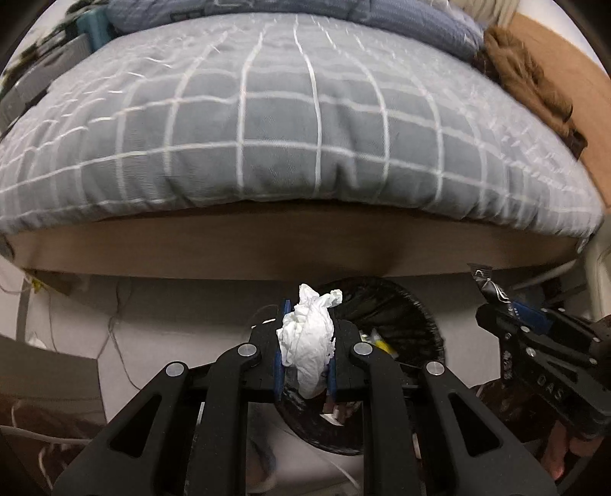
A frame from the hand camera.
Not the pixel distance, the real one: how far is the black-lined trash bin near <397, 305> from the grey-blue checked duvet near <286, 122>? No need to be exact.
0.35 metres
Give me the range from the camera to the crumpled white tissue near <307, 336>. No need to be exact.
0.08 metres
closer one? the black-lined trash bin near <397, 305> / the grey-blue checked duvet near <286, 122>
the grey-blue checked duvet
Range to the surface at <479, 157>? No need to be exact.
0.15 metres
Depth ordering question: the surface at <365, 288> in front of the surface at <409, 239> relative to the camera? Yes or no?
no
